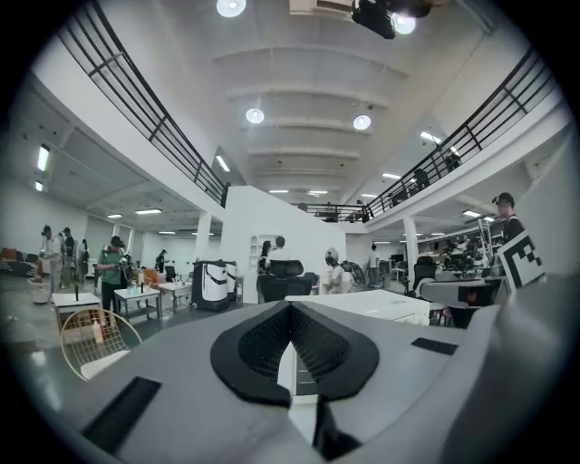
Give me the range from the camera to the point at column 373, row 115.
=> About 389.3 centimeters from the camera.
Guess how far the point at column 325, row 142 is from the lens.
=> 558.9 centimeters, roughly.
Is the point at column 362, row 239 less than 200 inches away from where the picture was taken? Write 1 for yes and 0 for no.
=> 0
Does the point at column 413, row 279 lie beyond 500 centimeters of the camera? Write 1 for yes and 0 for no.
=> 0
